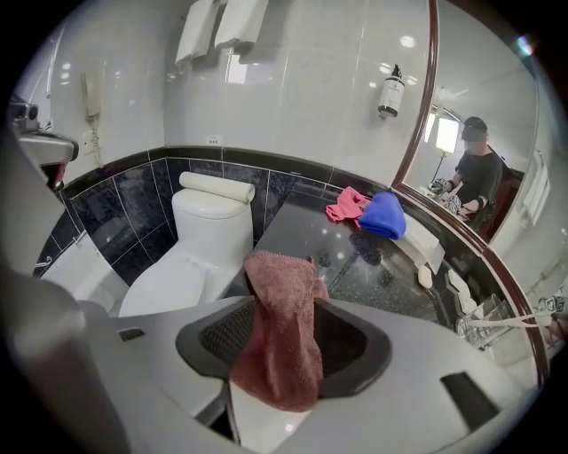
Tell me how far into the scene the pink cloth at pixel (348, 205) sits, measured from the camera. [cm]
35.7
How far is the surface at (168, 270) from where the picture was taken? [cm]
49.3
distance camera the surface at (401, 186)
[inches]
14.9
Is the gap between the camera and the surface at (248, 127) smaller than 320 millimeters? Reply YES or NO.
NO
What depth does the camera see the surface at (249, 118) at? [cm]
40.7
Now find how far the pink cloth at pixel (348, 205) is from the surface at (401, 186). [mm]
251
